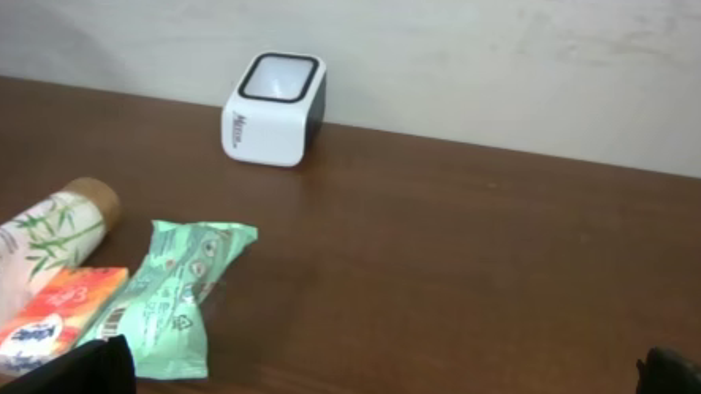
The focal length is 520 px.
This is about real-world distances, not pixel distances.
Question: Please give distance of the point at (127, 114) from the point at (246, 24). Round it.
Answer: My estimate is 19 cm.

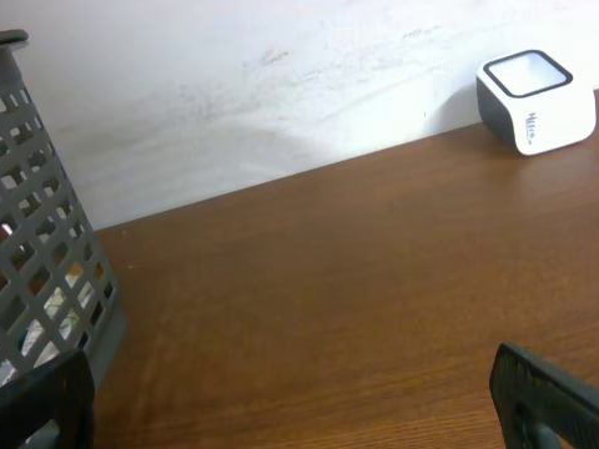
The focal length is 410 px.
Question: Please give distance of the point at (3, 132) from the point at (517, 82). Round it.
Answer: My estimate is 53 cm.

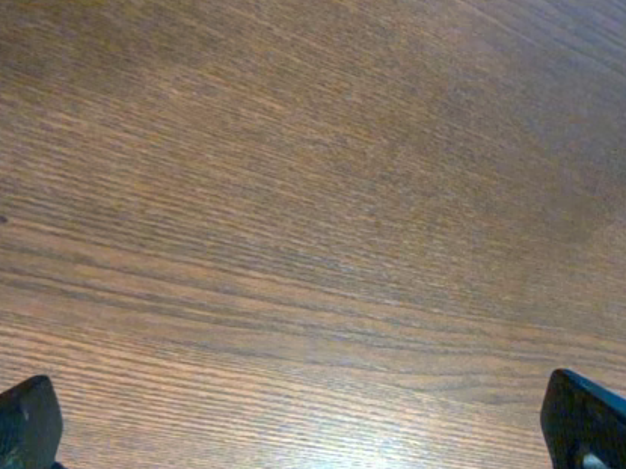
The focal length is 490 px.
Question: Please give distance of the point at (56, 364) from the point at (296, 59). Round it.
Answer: My estimate is 14 cm.

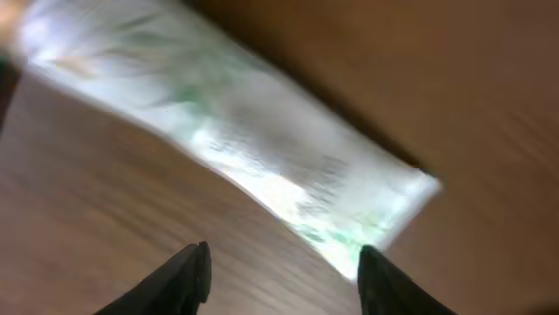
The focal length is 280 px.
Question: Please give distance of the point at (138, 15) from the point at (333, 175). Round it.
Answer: My estimate is 13 cm.

